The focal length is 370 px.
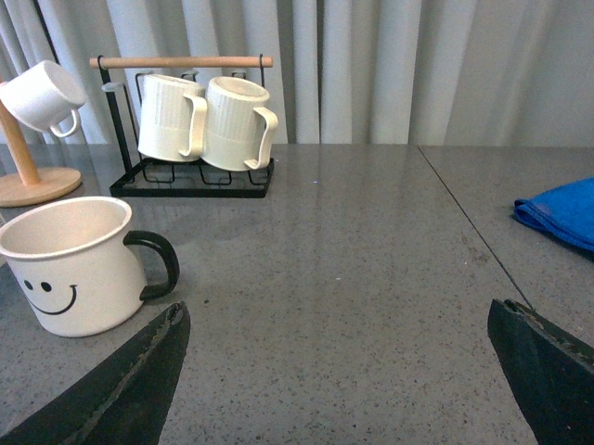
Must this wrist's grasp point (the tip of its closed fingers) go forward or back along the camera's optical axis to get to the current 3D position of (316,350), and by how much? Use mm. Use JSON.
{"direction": "forward", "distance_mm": 175}

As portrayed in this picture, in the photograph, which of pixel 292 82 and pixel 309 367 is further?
pixel 292 82

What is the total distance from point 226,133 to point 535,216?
0.365 metres

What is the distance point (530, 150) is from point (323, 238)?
1.640ft

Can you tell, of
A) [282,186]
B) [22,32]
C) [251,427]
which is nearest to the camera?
[251,427]

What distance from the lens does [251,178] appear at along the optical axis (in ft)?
1.721

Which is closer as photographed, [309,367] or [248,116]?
[309,367]

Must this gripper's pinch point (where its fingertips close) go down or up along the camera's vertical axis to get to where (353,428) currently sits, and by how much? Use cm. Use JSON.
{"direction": "down", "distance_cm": 10.1}

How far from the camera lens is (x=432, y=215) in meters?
0.453

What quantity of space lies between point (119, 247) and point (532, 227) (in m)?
0.432

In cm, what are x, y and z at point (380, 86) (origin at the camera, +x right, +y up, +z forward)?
(14.6, 24.8, 64.9)

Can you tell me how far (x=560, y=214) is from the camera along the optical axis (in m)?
0.407

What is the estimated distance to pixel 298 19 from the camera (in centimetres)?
58.8

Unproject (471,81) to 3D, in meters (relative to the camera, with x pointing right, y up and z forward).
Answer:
(0.305, 0.257, 0.644)

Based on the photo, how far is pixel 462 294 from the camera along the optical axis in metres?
0.329

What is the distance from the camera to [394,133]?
0.682 metres

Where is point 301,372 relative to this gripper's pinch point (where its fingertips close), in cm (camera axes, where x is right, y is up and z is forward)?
(-0.5, -8.0, 15.9)

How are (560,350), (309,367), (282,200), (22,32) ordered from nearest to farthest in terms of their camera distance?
(560,350) → (309,367) → (282,200) → (22,32)

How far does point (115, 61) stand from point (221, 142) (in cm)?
17.6

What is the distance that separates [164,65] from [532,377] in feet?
1.620

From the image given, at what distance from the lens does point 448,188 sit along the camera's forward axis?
0.525 m

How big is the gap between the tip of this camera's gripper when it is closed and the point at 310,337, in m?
0.197

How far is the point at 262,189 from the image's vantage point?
0.493 metres

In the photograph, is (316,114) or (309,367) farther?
(316,114)

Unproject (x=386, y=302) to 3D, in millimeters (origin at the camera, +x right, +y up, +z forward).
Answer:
(77, -66, 320)

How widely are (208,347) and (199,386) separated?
3.4 cm

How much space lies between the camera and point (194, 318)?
0.998 feet
